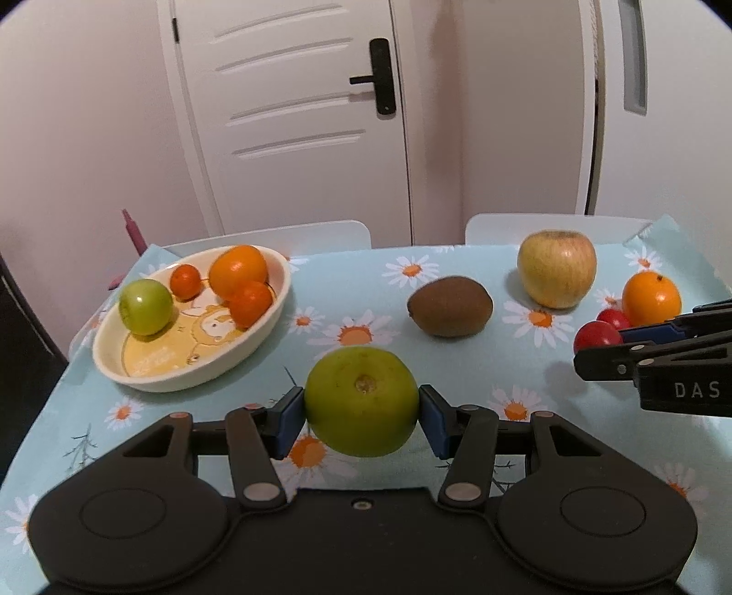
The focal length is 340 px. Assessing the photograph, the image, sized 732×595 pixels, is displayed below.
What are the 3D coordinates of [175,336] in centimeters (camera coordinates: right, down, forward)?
(-17.0, 1.8, 27.7)

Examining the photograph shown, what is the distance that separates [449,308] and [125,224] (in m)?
0.970

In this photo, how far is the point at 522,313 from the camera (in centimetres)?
25.9

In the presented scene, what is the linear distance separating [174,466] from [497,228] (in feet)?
1.162

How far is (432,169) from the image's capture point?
1.092 meters

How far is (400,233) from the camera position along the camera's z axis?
126.0cm

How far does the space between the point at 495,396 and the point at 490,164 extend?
73.4 cm

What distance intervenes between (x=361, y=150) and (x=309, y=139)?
0.183 m

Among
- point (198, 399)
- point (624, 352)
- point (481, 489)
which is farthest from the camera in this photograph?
point (198, 399)

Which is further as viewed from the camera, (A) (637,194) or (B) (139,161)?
(B) (139,161)

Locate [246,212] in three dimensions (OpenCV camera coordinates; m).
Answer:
(-0.448, -0.403, 1.227)

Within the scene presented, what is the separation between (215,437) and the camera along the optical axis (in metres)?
0.090

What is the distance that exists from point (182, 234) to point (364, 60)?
873 millimetres

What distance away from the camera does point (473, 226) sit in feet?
1.106

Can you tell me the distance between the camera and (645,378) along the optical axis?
0.096m

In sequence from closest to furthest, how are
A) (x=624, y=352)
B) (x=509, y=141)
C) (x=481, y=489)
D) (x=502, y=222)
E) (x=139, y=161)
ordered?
1. (x=481, y=489)
2. (x=624, y=352)
3. (x=502, y=222)
4. (x=509, y=141)
5. (x=139, y=161)

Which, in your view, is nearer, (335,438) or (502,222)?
(335,438)

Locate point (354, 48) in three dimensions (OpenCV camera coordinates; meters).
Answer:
(-0.025, -0.856, 0.844)

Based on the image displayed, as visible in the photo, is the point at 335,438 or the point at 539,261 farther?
the point at 539,261

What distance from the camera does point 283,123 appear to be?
1015 millimetres

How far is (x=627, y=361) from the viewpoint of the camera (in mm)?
121

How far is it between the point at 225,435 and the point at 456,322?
0.581 ft

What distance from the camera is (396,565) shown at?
1.68 inches
